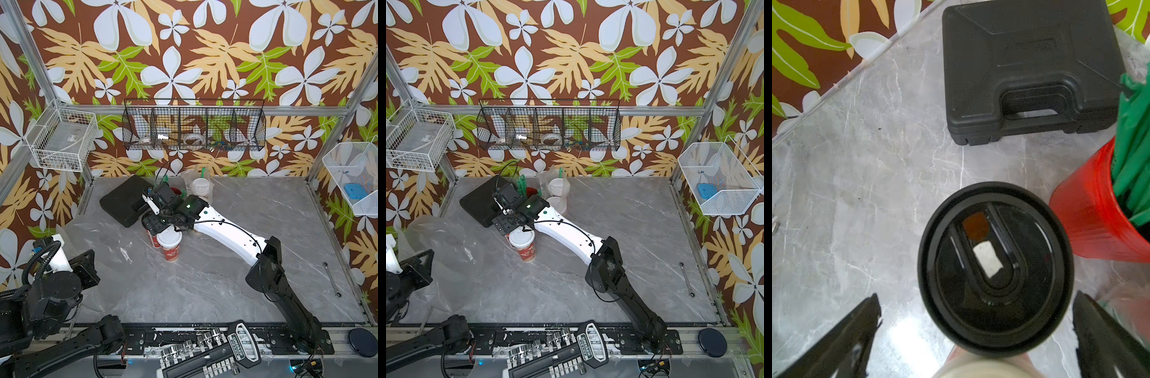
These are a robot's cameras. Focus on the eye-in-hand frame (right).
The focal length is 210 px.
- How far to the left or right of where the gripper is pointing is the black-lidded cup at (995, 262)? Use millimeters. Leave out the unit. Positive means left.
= -12
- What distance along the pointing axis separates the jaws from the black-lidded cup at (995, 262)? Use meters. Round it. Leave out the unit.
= 0.02
